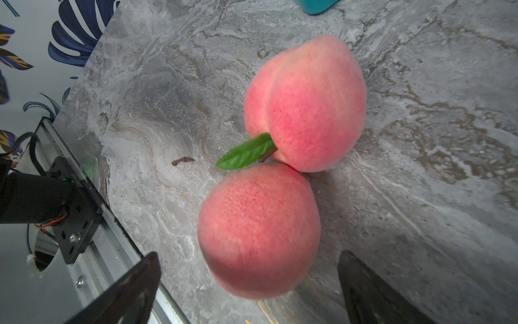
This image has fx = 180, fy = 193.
the green leaf located at x=249, y=151 forward offset from the fingertips along the gripper's pointing direction (millimeters) = 43
the green leaf located at x=249, y=151 offset from gripper (L/R) (millimeters) = left 2
the green leaf located at x=249, y=151 vertical alignment error from the gripper's centerline, hand camera (millimeters) = up 40
